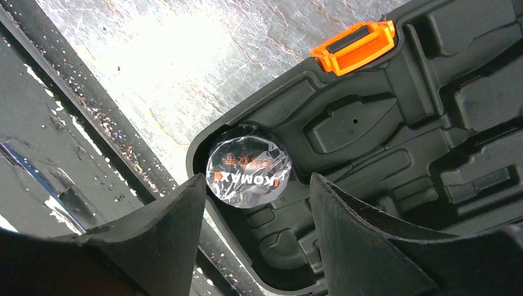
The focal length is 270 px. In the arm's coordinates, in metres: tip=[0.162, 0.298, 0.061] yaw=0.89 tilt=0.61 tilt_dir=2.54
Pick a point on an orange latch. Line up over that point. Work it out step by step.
Orange latch: at (362, 43)
Going straight down, the gripper lands at: (259, 172)
Gap right in the image ≈ 0.052 m
Gap up in the image ≈ 0.072 m
Image right, in the arm's axes = (cos(yaw), sin(yaw)) = (cos(0.89), sin(0.89)) = (0.629, 0.777)
Image up, in the arm's axes = (-sin(yaw), cos(yaw)) = (-0.777, 0.629)
Move = gap right * image right + gap up * image up = 0.052 * (0.629, 0.777) + 0.072 * (-0.777, 0.629) = (-0.023, 0.086) m
Goal = tip + move = (0.162, 0.298) + (-0.023, 0.086) = (0.139, 0.384) m
Length of the move = sqrt((-0.023)^2 + 0.086^2) = 0.089 m
Lined up before the move (within 0.02 m)? 0.089 >= 0.02, so no
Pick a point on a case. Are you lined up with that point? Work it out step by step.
Case: at (404, 126)
Going straight down, the gripper lands at: (259, 172)
Gap right in the image ≈ 0.092 m
Gap up in the image ≈ 0.024 m
Image right, in the arm's axes = (cos(yaw), sin(yaw)) = (cos(0.89), sin(0.89)) = (0.629, 0.777)
Image up, in the arm's axes = (-sin(yaw), cos(yaw)) = (-0.777, 0.629)
Move = gap right * image right + gap up * image up = 0.092 * (0.629, 0.777) + 0.024 * (-0.777, 0.629) = (0.039, 0.087) m
Goal = tip + move = (0.162, 0.298) + (0.039, 0.087) = (0.201, 0.385) m
Length of the move = sqrt(0.039^2 + 0.087^2) = 0.095 m
Lined up (within 0.02 m)? 0.095 >= 0.02, so no
